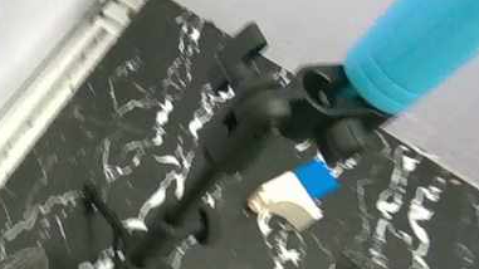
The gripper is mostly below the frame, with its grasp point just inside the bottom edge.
Quick one: fingertip distance to the small black tripod? -> 7.1 centimetres
